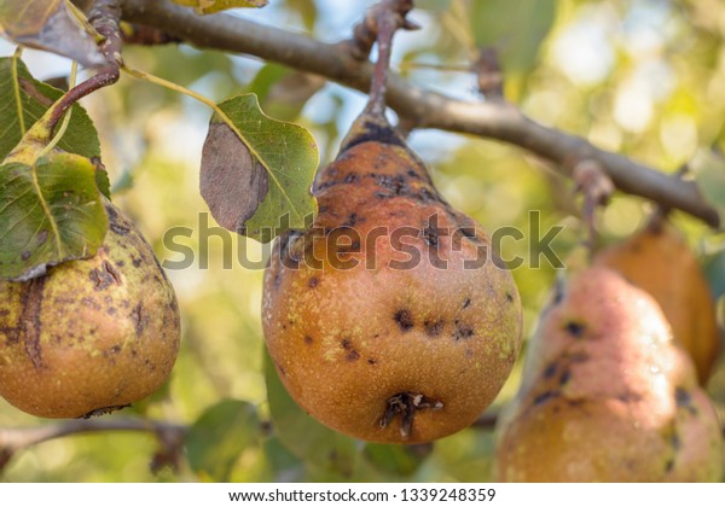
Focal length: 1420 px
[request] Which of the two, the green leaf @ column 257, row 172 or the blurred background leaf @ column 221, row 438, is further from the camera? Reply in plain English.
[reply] Between the green leaf @ column 257, row 172 and the blurred background leaf @ column 221, row 438, the object deeper in the scene is the blurred background leaf.
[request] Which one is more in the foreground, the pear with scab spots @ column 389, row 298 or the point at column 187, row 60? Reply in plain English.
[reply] In this photo, of the pear with scab spots @ column 389, row 298 and the point at column 187, row 60, the one closer to the camera is the pear with scab spots @ column 389, row 298.
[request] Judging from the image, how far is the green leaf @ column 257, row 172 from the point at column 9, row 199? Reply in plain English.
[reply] A string stretched from the green leaf @ column 257, row 172 to the point at column 9, row 199 would measure 63 mm.
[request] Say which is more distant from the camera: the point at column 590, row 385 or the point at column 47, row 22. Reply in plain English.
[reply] Of the point at column 590, row 385 and the point at column 47, row 22, the one farther from the camera is the point at column 590, row 385.
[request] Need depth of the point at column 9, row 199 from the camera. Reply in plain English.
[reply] Along the camera's viewing axis, the point at column 9, row 199 is 324 mm out.
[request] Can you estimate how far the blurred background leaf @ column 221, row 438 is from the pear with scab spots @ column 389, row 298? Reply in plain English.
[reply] The vector from the pear with scab spots @ column 389, row 298 to the blurred background leaf @ column 221, row 438 has a length of 196 mm.
